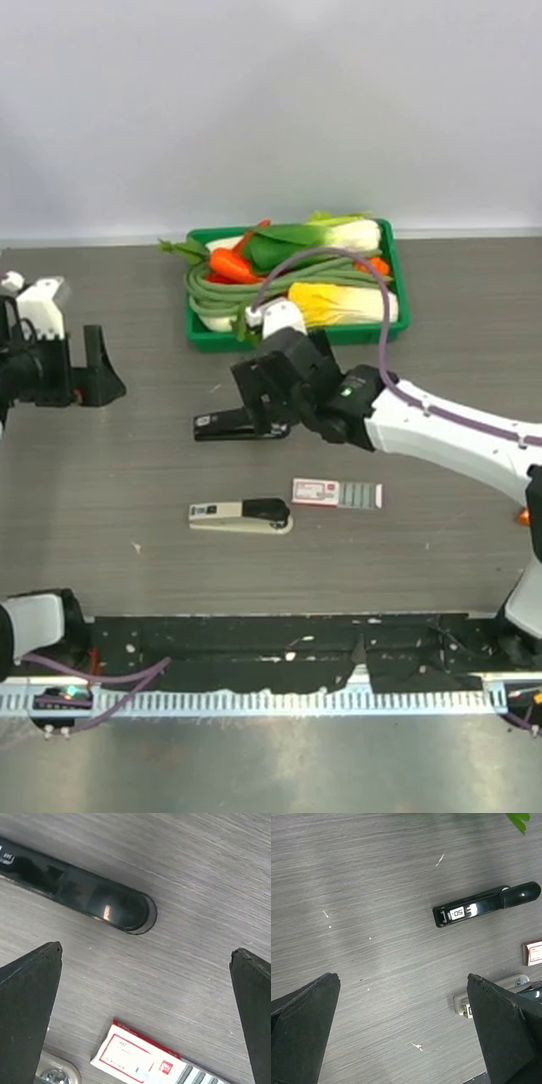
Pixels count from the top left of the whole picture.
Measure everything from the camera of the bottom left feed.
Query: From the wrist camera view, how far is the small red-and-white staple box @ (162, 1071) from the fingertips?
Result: roughly 0.16 m
